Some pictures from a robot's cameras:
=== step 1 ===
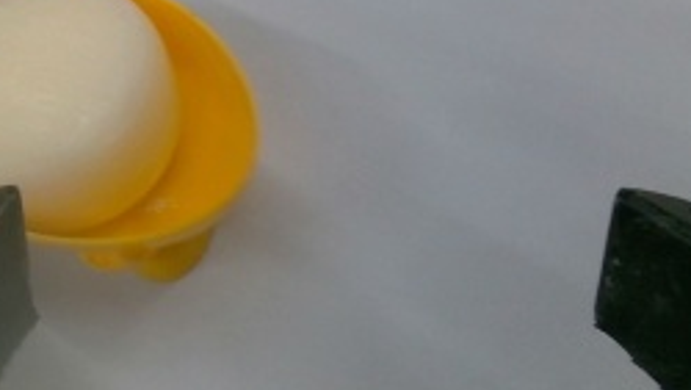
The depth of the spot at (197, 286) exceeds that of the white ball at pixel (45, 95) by 49 millimeters.
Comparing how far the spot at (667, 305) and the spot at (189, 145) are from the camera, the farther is the spot at (189, 145).
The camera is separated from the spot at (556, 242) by 182 millimeters.
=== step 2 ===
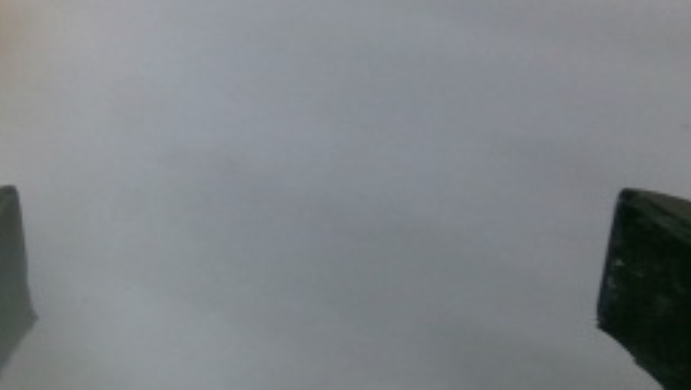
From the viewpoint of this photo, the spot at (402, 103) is 168 millimeters away.
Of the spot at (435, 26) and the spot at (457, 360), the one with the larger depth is the spot at (435, 26).
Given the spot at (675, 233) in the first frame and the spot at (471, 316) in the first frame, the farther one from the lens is the spot at (471, 316) in the first frame.
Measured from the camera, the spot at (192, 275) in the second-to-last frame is 179 millimeters away.
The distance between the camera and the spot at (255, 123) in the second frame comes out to 166 millimeters.
